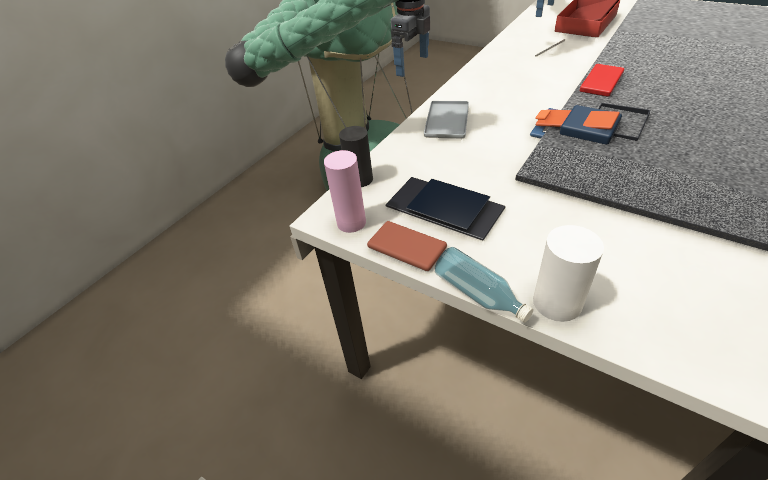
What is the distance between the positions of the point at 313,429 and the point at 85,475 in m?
0.732

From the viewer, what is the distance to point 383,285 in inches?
74.66

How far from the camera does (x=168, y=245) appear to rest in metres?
2.189

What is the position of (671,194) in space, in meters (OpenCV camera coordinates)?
(0.654, -0.104, 1.028)

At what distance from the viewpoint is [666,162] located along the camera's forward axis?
111.2 cm

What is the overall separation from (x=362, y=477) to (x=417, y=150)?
0.988 m

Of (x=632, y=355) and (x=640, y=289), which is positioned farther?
(x=640, y=289)

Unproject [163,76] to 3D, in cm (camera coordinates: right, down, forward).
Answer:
(-97.7, -72.4, 200.3)

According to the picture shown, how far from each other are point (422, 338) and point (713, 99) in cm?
118.4

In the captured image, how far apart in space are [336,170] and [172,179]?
1593 mm

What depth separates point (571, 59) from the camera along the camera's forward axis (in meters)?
1.604

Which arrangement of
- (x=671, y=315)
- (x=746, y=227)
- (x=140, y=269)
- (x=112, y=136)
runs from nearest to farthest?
(x=671, y=315), (x=746, y=227), (x=112, y=136), (x=140, y=269)

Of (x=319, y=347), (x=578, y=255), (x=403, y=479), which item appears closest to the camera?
(x=578, y=255)

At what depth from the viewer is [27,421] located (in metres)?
1.590

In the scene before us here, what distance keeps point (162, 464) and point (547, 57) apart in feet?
6.236

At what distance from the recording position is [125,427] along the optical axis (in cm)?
154.3

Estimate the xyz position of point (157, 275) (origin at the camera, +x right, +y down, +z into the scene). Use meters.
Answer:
(-1.027, 0.161, 2.050)

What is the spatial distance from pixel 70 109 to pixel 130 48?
34.6cm

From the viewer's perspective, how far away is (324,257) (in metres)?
1.180

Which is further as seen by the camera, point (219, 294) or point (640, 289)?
point (219, 294)

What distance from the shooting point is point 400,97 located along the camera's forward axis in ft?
10.055

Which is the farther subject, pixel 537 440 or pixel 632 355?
pixel 537 440

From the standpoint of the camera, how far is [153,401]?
63.15 inches
